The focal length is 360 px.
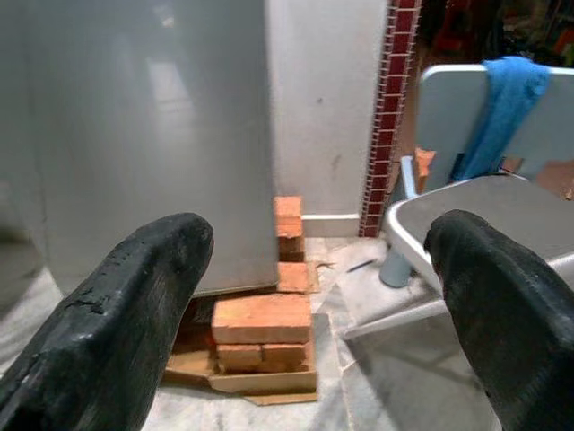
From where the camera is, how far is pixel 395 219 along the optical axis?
26.12 inches

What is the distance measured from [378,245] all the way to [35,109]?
0.963 metres

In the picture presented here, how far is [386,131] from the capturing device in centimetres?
98.8

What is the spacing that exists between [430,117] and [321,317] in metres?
0.562

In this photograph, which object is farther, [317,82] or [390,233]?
[317,82]

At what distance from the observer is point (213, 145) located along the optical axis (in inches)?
22.67

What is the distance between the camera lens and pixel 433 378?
824mm

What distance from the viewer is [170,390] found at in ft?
2.713

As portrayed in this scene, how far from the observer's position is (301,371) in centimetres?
80.8

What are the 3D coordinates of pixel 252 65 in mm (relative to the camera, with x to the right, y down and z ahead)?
(-48, -213, 516)

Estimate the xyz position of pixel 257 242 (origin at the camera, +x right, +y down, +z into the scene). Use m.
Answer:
(-0.055, 0.058, 0.718)

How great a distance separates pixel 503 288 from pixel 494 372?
0.059 ft

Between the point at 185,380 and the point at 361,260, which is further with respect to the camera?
the point at 361,260

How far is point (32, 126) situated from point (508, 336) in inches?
24.97

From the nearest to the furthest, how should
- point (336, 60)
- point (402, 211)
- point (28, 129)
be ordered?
point (28, 129), point (402, 211), point (336, 60)

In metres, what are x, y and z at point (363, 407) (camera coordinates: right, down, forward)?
(0.171, 0.422, 0.783)

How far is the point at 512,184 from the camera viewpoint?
2.423 feet

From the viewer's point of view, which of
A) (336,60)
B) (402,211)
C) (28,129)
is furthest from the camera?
(336,60)

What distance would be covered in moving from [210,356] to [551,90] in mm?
912

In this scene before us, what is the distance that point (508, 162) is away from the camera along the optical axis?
0.796 m

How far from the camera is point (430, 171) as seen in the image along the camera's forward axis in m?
0.838

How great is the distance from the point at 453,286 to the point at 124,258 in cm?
7.6

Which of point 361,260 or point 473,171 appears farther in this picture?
point 361,260
